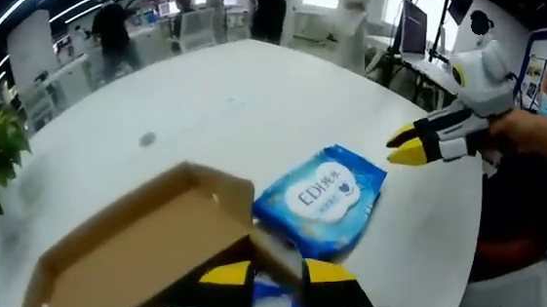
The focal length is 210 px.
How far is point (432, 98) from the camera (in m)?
1.520
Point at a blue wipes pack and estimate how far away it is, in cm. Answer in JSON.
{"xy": [317, 207], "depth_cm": 23.6}
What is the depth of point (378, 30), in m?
3.184
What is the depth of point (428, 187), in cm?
31.1
